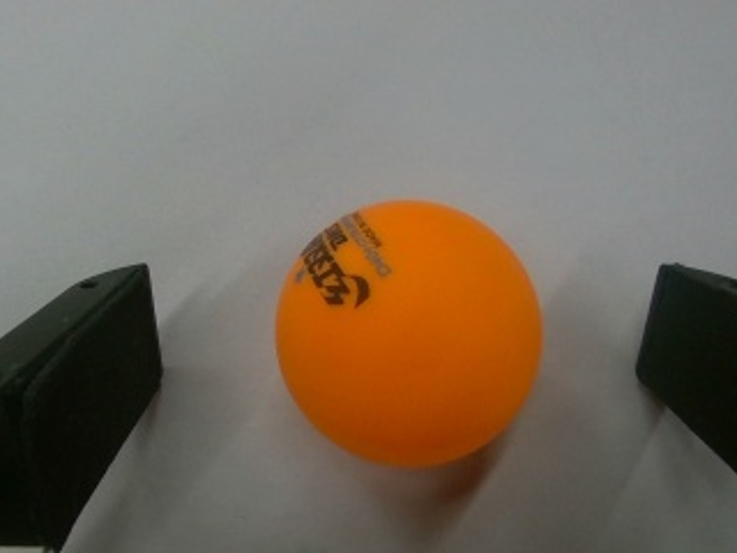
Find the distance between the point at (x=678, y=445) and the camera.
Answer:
9.3 cm.
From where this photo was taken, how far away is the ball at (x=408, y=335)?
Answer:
6.2 cm.
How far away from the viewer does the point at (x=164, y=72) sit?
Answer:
13.0 cm.
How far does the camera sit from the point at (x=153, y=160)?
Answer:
11.8 cm.
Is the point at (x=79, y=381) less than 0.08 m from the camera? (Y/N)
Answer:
Y.
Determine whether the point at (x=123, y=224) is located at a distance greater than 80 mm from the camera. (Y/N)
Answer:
Y.
